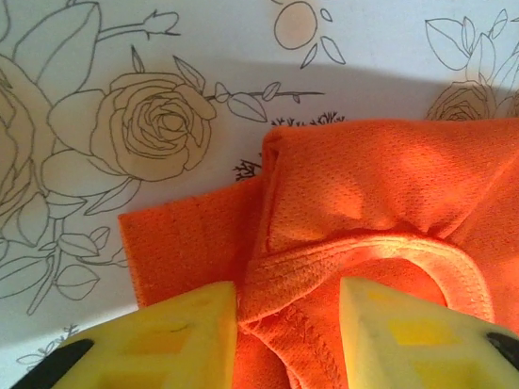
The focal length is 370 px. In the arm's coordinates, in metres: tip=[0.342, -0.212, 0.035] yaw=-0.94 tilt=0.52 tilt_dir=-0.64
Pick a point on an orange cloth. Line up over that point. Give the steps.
Orange cloth: at (455, 214)
Where the gripper would land: (289, 297)
Offset right in the picture ≈ 0.054 m
Offset up in the picture ≈ 0.013 m
Picture right, in the arm's axes = (cos(yaw), sin(yaw)) = (cos(-0.94), sin(-0.94)) = (0.590, -0.808)
Picture up, in the arm's axes = (-sin(yaw), cos(yaw)) = (0.808, 0.590)
Move = offset right * picture right + offset up * picture up = 0.054 * (0.590, -0.808) + 0.013 * (0.808, 0.590) = (0.042, -0.036) m
Target = tip + move = (0.342, -0.212) + (0.042, -0.036) = (0.384, -0.248) m
Length of the move = sqrt(0.042^2 + (-0.036)^2) = 0.055 m
Already lined up (within 0.02 m)? 0.055 >= 0.02, so no
